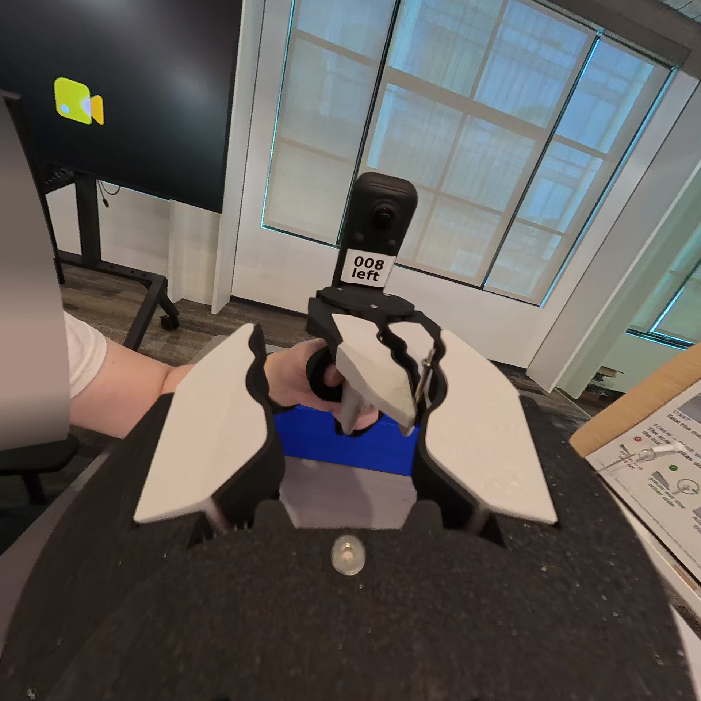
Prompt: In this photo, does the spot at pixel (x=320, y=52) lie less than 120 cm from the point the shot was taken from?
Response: no

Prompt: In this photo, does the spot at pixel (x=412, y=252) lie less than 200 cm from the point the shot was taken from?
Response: no

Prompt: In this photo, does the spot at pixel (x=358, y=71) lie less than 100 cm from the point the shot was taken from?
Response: no

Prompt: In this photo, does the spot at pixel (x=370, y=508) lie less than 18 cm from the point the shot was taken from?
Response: no

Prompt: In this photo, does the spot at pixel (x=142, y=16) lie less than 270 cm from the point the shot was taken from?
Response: yes

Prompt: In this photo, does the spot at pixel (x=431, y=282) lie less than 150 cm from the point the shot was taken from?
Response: no

